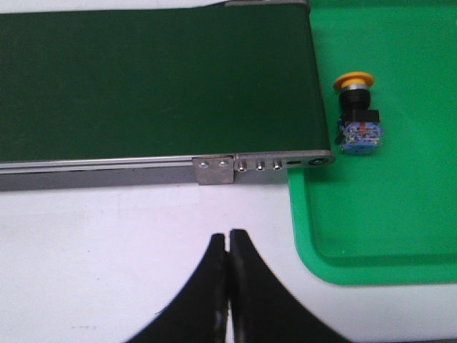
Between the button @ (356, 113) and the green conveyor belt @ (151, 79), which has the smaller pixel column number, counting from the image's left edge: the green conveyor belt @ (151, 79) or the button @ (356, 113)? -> the green conveyor belt
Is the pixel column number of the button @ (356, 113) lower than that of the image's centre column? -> no
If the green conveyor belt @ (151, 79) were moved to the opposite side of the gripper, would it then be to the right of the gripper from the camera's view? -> yes
